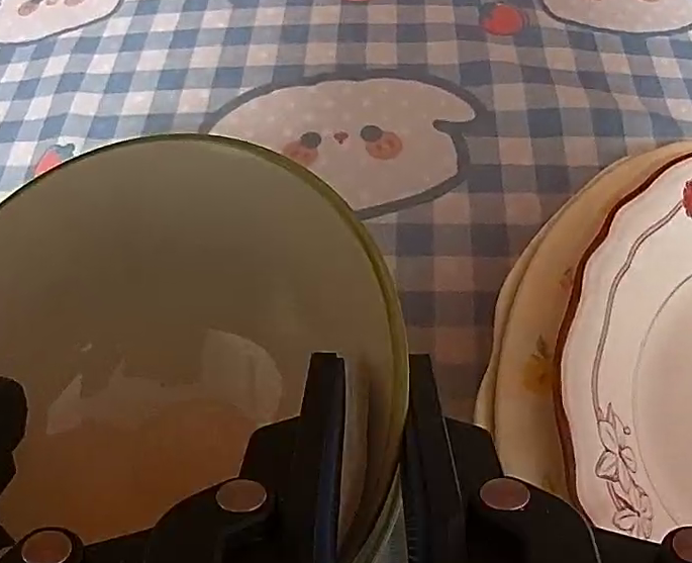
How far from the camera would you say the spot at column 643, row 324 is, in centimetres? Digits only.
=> 18.3
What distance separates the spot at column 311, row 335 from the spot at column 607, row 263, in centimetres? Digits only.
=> 9.8
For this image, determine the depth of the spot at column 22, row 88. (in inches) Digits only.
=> 11.5
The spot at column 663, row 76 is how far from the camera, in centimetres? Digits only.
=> 26.8
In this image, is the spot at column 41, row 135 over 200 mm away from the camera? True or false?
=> True.
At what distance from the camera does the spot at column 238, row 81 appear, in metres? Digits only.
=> 0.280
